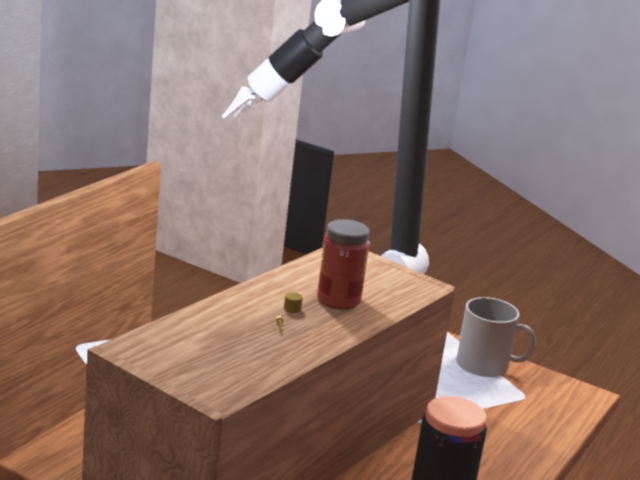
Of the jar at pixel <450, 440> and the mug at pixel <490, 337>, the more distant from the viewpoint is the mug.
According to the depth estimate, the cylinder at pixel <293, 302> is 5.3 ft from the camera.
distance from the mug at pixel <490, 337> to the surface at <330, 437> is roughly 1.4 ft
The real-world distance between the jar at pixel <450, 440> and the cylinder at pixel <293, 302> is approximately 0.9 ft.
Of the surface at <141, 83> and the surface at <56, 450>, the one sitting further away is the surface at <141, 83>.
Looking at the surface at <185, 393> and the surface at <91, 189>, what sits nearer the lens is the surface at <185, 393>.
